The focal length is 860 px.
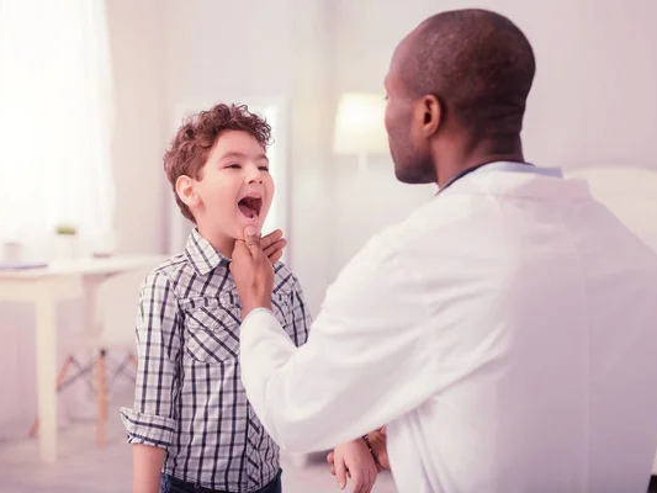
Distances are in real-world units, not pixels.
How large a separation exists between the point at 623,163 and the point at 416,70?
3.29m

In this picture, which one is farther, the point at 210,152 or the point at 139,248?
the point at 139,248

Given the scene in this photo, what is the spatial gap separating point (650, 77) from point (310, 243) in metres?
1.73

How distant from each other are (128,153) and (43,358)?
173 cm

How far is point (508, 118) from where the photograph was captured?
945mm

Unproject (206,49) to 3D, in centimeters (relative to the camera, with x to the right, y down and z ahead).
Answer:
(-71, -114, 498)

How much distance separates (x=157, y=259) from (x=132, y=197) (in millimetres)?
769

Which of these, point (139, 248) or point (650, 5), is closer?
point (650, 5)

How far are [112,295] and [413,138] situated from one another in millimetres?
3173

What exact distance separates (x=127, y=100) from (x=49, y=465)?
2260 millimetres

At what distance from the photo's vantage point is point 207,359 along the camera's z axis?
1.24 m

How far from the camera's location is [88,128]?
4.44m

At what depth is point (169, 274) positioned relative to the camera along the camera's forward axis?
126cm

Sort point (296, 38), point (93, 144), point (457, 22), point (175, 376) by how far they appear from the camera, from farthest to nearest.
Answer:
point (93, 144), point (296, 38), point (175, 376), point (457, 22)

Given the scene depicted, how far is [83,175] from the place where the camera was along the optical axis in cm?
443

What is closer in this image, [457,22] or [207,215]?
[457,22]

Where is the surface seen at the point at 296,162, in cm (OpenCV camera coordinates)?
(-14, -36, 369)

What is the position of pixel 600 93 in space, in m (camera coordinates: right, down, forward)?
(1.26, -0.71, 3.99)

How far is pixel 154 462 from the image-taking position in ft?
3.89

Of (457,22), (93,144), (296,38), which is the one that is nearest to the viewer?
(457,22)

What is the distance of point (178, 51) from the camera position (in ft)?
16.7

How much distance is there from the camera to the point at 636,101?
3939 millimetres

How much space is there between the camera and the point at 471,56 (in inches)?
35.5
